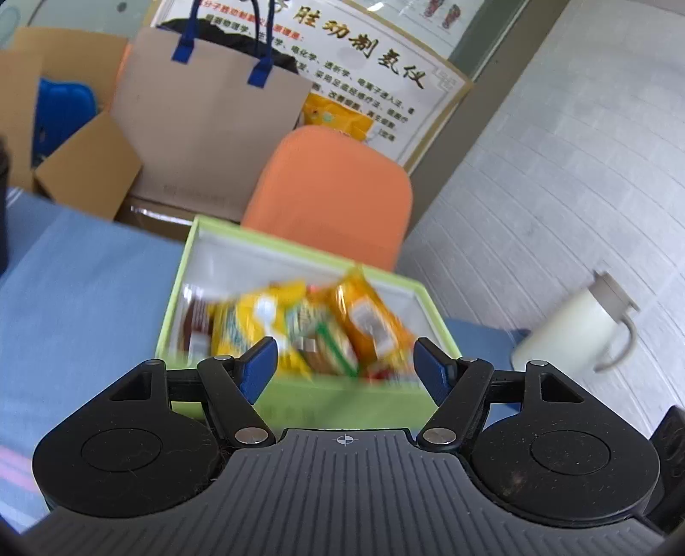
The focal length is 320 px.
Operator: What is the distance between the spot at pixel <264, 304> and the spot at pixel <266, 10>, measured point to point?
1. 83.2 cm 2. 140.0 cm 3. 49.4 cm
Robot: 1
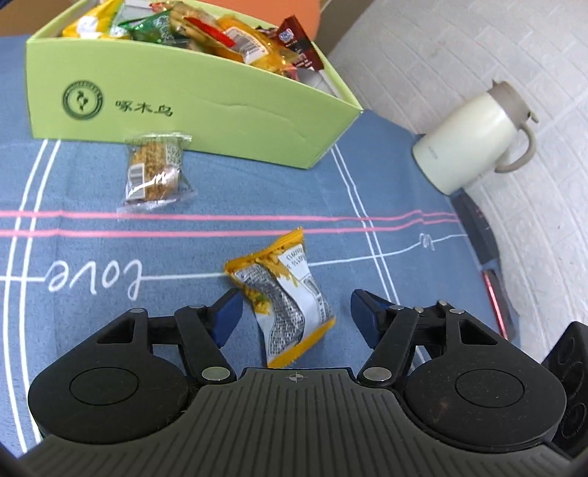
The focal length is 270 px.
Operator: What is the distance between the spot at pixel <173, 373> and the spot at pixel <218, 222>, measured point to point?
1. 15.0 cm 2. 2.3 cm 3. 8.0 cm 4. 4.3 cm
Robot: 1
